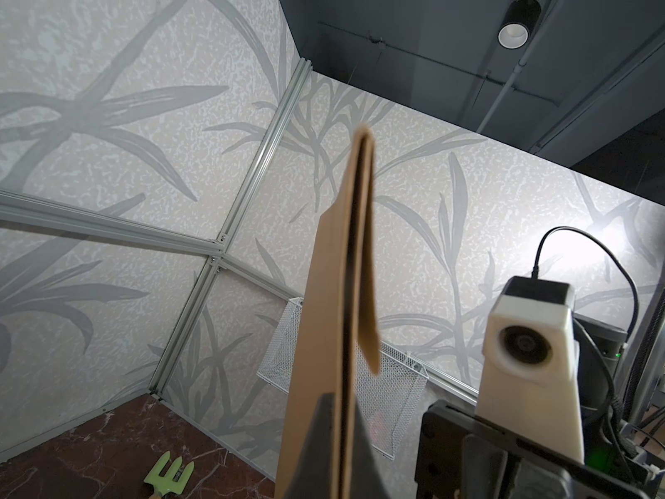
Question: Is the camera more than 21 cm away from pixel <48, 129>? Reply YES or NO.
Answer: YES

